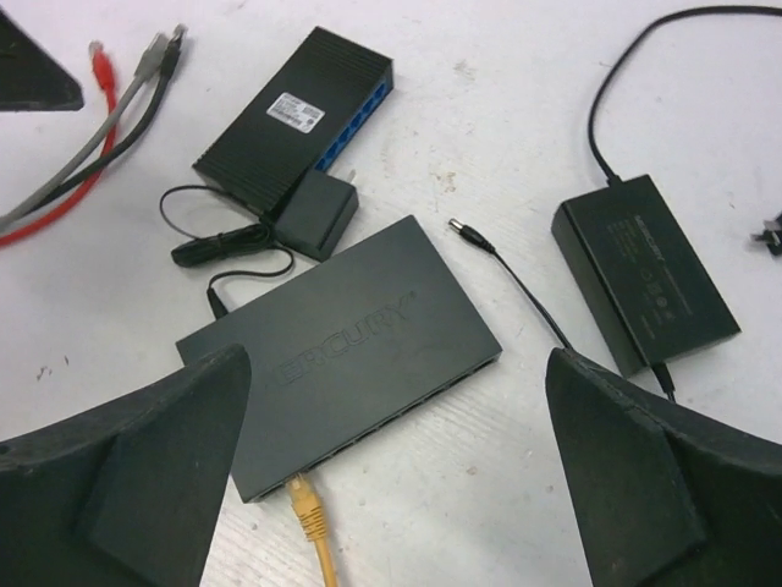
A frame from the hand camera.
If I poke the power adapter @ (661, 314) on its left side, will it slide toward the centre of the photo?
No.
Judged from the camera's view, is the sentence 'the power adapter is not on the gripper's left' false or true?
True.
